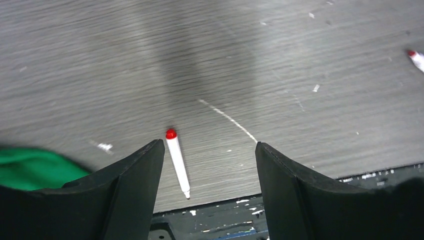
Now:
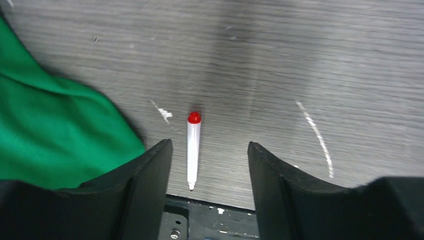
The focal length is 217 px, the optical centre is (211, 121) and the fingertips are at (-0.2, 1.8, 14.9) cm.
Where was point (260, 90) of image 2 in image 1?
[168, 101]
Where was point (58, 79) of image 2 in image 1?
[5, 150]
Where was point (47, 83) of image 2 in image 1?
out of view
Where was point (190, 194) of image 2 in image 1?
[163, 207]
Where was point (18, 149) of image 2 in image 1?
out of view
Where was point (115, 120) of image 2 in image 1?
[64, 167]
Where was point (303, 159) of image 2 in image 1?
[231, 142]
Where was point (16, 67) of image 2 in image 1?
out of view
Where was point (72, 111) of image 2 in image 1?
[24, 173]
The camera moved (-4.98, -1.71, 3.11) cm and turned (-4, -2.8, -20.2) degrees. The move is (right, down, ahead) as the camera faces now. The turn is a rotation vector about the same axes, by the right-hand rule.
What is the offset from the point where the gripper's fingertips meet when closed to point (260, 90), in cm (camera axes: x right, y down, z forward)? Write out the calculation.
Match in image 1: (168, 101)
Lens distortion: small
Without the rotation = (168, 101) rotated by (4, 2.8, 20.2) degrees = (190, 74)
Shift in x = 190 - 260 = -70 px
Pixels from centre = 190 - 211 = -21 px
Depth = (focal length * move right - pixels from centre * move ahead) / shift = (217 * (-4.98) - (-21) * 3.11) / (-70) = (-1080.66 - (-65.31)) / (-70) = -1015.35 / (-70) = 14.5 cm
Right of the camera = (x - centre x) * depth / focal length = (260 - 211) * 14.5 / 217 = 3.3 cm
Down from the camera = (y - centre y) * depth / focal length = (90 - 121) * 14.5 / 217 = -2.1 cm
From the fingertips = (right, down, depth) - fingertips = (3.3, -2.1, 14.5) - (-0.2, 1.8, 14.9) = (3.5, -3.9, -0.4) cm
Between the fingers? no
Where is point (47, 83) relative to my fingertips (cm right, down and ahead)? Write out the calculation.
Match in image 1: out of view, so can't triangulate
Depth by eye ≈ 15.0 cm
Right of the camera ≈ -11.6 cm
Down from the camera ≈ -2.6 cm
From the fingertips = (right, down, depth) - fingertips = (-11.6, -2.6, 15.0) - (-0.2, 1.8, 14.9) = (-11.4, -4.4, 0.1) cm
Between the fingers? no
